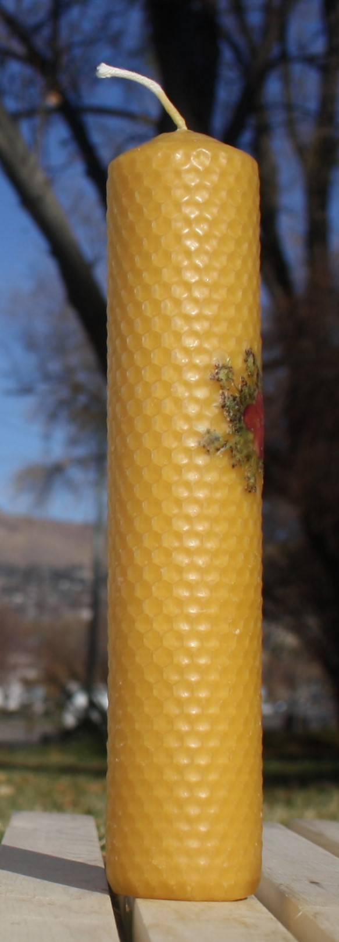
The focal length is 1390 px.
1. How far is the candle wick at (148,85) from the red pressed petal at (256,422)?
98 millimeters
2. What depth would a depth sensor at the camera report for point (193,709)?
353 millimeters
3. Report the depth value at the red pressed petal at (256,422).
381 millimeters
4. Less than 200 millimeters between the lens and the beeswax candle at (185,525)?
no
5. Report the depth value at the candle wick at (148,85).
384 millimeters
